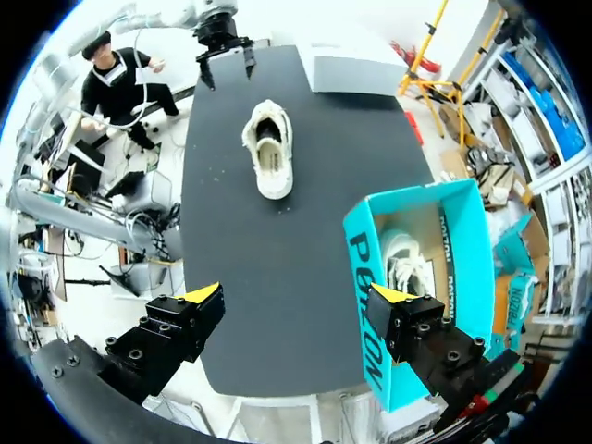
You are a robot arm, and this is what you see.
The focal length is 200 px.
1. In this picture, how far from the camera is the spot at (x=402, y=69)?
Approximately 39.3 cm
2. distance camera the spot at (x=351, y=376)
Approximately 33.9 cm
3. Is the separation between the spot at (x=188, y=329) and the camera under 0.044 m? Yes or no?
No
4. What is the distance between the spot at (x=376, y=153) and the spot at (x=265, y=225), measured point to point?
Approximately 33.6 cm
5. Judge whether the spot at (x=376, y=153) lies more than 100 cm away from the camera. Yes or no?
No
